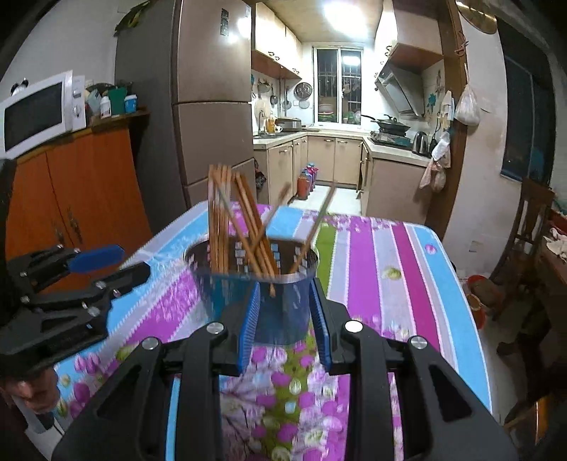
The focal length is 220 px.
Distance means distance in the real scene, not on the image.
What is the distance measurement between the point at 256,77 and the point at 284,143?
116.8 cm

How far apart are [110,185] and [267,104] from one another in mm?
2585

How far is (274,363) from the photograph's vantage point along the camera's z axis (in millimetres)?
259

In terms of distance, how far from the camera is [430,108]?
53.68 inches

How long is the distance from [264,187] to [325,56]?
2.657 m

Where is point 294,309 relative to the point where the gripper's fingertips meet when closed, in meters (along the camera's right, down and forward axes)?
(0.010, 0.048, 0.106)

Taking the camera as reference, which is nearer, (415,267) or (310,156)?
(415,267)

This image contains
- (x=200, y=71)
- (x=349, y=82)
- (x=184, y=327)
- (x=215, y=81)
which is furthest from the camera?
(x=349, y=82)

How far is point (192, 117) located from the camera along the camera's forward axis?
749 millimetres

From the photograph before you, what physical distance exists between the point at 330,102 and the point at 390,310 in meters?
3.543

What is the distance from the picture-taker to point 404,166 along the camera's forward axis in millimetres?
1354

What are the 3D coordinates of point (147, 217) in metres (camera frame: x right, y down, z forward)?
(-0.750, -0.092, 1.019)

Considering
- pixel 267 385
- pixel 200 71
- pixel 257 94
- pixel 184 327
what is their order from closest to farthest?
pixel 267 385
pixel 184 327
pixel 200 71
pixel 257 94

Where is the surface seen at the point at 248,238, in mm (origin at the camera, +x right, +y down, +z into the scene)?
(-46, 5, 271)

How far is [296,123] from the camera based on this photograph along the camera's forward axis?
272.5 cm

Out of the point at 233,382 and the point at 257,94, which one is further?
the point at 257,94

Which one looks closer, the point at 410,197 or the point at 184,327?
the point at 184,327

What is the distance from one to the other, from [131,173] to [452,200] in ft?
5.934

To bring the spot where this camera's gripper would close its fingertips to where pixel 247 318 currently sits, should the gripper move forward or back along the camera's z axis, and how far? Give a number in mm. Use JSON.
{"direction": "back", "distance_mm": 42}

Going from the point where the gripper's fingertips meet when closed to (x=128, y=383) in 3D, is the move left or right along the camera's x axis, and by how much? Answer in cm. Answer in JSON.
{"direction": "left", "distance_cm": 5.2}

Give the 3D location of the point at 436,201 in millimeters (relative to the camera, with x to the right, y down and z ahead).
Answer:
(1115, -239, 1315)

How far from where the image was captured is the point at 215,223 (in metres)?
0.261

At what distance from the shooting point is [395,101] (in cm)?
202.9

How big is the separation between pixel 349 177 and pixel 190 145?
2.586 meters

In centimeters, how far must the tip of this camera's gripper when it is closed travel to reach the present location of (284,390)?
18.7

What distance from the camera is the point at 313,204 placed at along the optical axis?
2593mm

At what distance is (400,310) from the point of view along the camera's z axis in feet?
1.060
